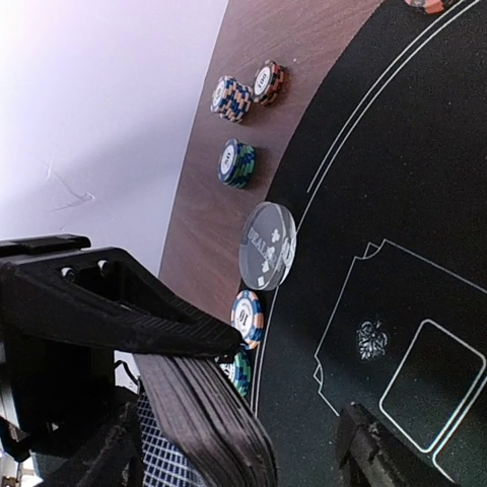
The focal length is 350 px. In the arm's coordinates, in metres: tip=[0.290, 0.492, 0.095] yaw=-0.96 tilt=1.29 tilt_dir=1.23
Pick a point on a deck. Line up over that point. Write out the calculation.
Deck: pixel (215, 411)
Going straight down, the gripper lands at: (399, 405)
Offset right in the image ≈ 0.020 m, after correcting for the viewing angle (in raw pixels, the point is left of the landing spot)
Offset up in the image ≈ 0.004 m
Image right, in the arm's axes = (cos(yaw), sin(yaw)) = (cos(-0.96), sin(-0.96)) = (0.574, -0.819)
Image up, in the arm's axes = (-sin(yaw), cos(yaw)) = (0.819, 0.574)
Move = offset right × image right + offset up × image up = 0.020 × (0.574, -0.819) + 0.004 × (0.819, 0.574) = (0.015, -0.014) m
Goal = tip + move = (0.290, 0.492) + (0.015, -0.014) = (0.305, 0.478) m
Distance to move = √(0.015² + (-0.014)²) = 0.021 m
Lined up to begin with (within 0.02 m)? 0.021 ≥ 0.02, so no
